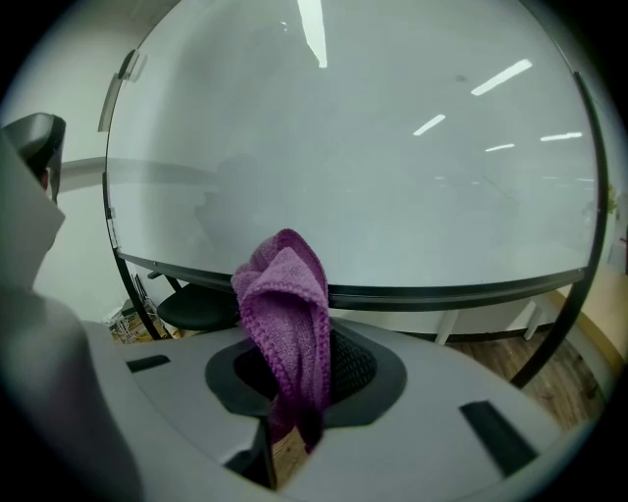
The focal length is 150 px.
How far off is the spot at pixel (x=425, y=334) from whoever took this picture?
739 mm
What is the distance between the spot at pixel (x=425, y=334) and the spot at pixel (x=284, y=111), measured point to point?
1273 mm
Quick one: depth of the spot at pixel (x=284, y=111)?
258 mm
